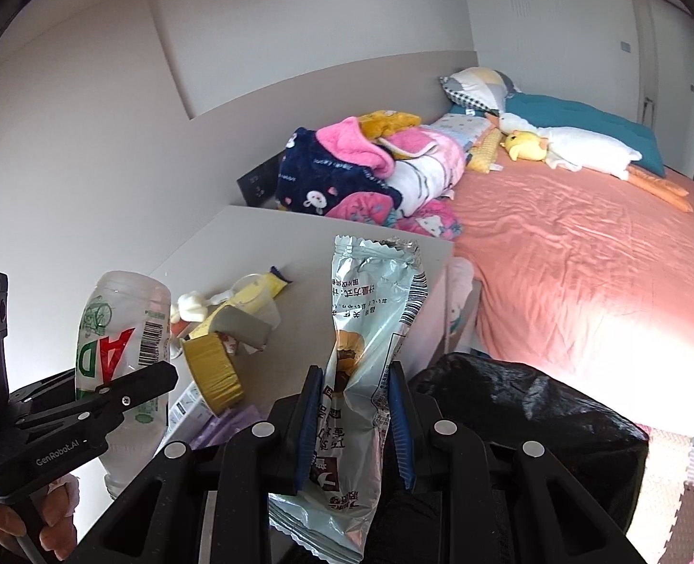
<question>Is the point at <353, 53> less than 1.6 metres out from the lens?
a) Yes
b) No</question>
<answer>a</answer>
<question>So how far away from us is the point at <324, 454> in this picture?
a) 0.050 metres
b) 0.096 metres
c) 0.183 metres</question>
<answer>b</answer>
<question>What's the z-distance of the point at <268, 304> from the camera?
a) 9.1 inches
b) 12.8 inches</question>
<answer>b</answer>
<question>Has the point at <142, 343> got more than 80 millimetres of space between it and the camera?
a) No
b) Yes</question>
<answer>b</answer>
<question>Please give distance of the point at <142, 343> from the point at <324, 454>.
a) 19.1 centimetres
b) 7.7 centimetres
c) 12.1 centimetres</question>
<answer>c</answer>
